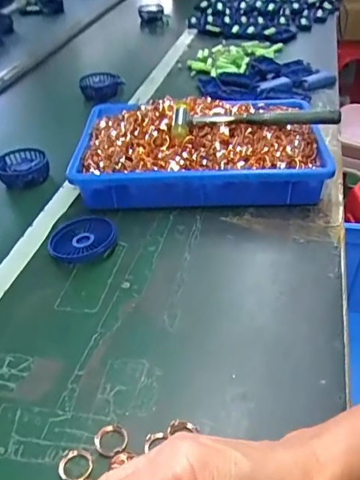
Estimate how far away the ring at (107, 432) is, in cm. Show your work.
Edge pixels: (93, 441), (127, 441)
True size ~ 3.0 cm
Size in pixels = 127 - 93 = 34 px
Focal length ~ 430 px
Depth = focal length * true size / size in pixels = 430 * 3.0 / 34 = 37.9 cm
